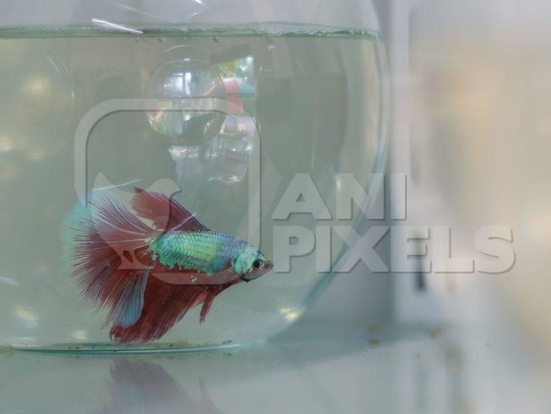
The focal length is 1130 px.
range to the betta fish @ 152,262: 34 centimeters
